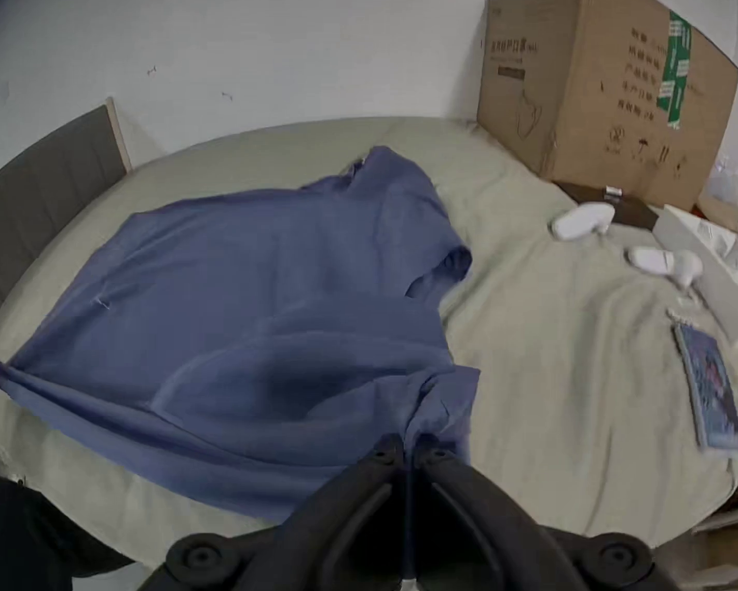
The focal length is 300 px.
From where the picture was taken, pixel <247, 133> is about 954 mm away.
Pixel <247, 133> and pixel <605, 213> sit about 1128 mm from each other.
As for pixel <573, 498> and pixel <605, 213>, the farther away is pixel <605, 213>.
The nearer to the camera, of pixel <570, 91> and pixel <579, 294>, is pixel <579, 294>.
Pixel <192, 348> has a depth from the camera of 235 mm.
